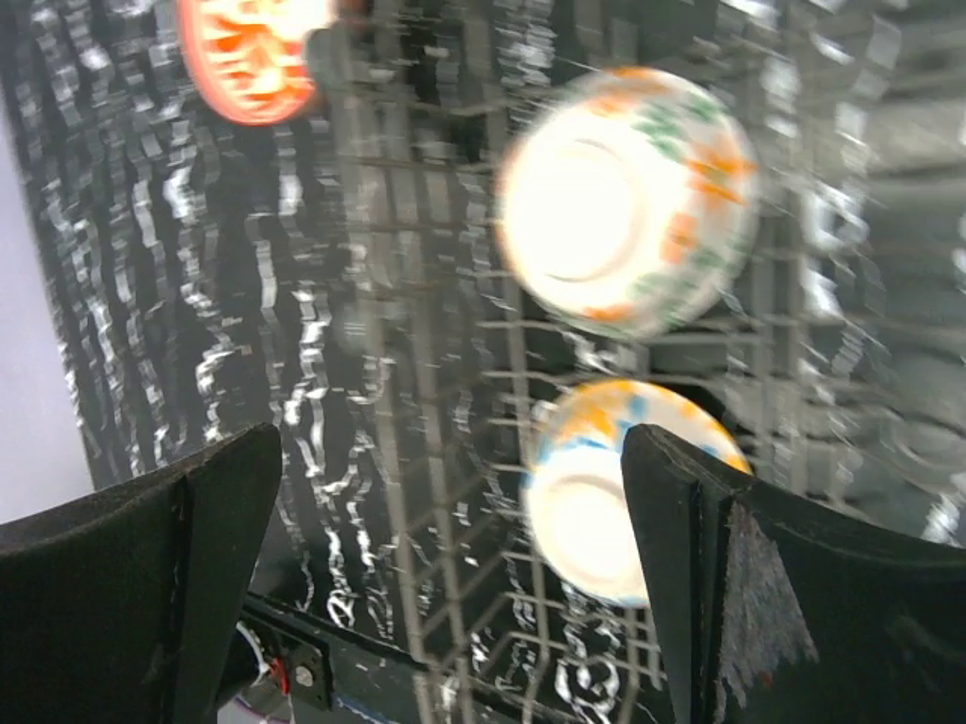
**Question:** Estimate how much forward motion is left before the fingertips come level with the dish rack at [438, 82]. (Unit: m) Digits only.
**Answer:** 0.247

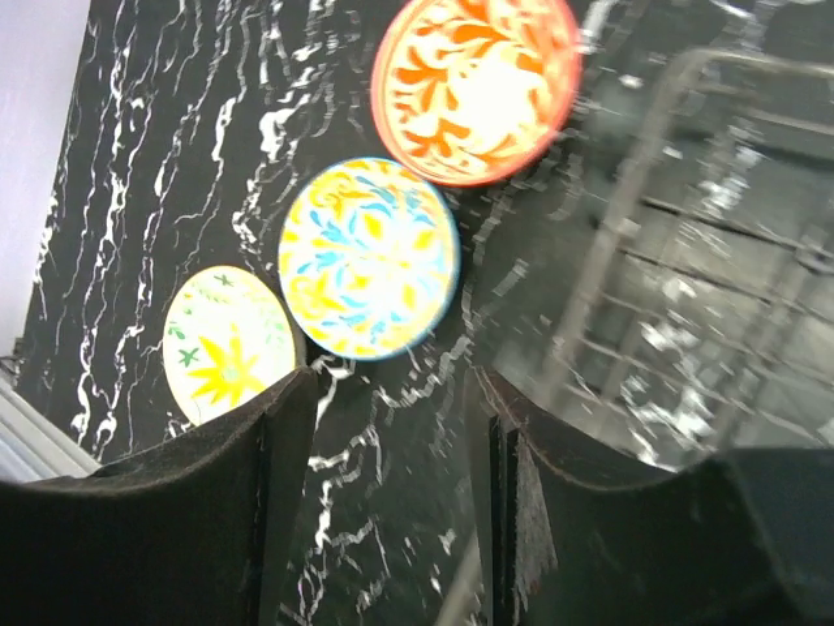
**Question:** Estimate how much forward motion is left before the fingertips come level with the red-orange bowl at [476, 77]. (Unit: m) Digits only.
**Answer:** 0.232

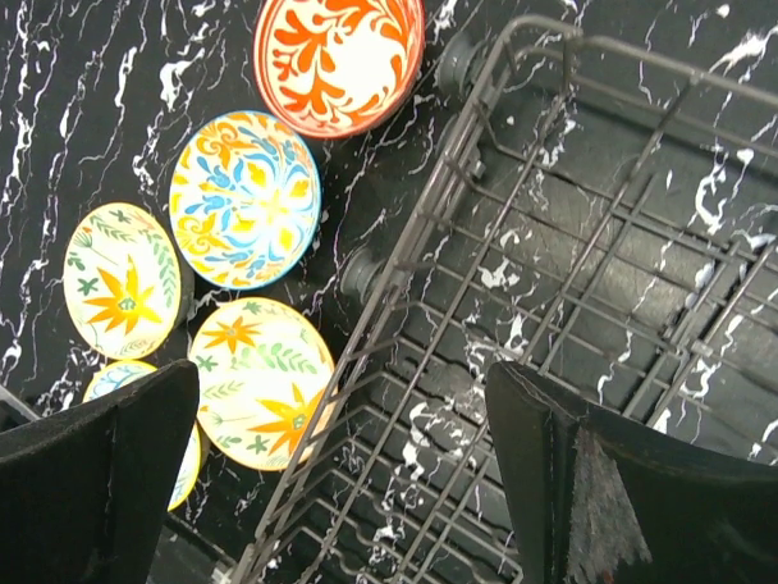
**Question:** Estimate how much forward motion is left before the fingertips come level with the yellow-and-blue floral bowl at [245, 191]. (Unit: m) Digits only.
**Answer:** 0.241

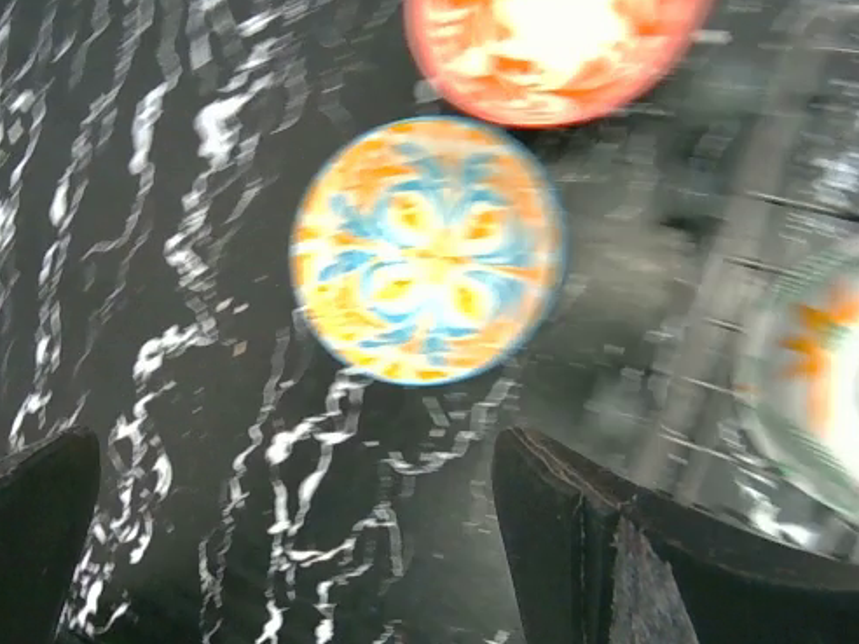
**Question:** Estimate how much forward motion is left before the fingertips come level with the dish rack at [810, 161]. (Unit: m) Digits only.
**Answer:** 0.168

